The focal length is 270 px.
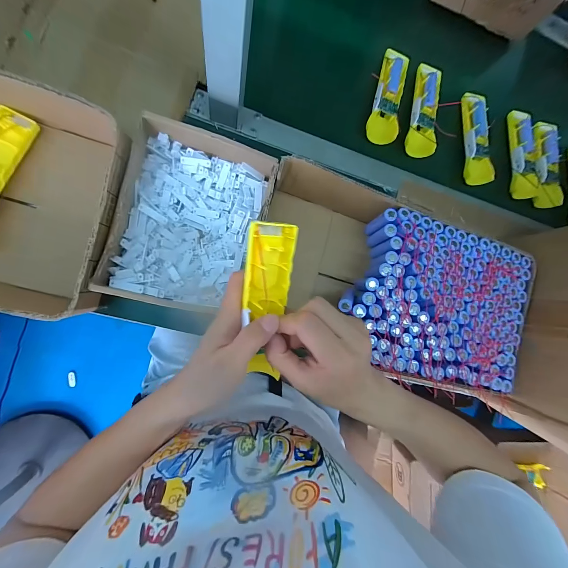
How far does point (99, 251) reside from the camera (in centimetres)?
29.8

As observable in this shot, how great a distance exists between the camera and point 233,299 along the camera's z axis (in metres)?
0.248

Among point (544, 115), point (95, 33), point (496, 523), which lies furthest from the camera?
point (544, 115)

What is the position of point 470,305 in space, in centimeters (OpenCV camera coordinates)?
(26.5, 3.0, 38.5)

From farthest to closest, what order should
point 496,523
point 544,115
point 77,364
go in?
point 77,364, point 544,115, point 496,523

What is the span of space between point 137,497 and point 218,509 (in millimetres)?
63

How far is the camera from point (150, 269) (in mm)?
352

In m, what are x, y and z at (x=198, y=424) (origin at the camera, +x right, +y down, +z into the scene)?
(-0.093, 0.152, 0.295)

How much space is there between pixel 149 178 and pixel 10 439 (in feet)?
3.617

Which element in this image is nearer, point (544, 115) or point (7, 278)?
point (7, 278)

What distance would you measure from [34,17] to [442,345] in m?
0.696

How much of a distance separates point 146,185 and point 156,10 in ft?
0.876

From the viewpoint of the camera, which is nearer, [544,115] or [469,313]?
[469,313]

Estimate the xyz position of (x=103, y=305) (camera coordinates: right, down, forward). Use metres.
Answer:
(-0.234, 0.028, 0.353)

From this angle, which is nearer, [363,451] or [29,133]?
[29,133]

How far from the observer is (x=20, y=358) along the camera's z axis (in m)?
0.894

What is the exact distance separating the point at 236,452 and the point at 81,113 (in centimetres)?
46.3

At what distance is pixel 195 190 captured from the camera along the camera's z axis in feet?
1.196

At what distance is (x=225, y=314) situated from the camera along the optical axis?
0.242m

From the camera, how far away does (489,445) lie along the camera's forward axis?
0.305 meters

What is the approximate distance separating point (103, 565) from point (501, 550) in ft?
0.933

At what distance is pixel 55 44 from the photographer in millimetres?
359

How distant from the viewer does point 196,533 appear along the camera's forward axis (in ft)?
0.650
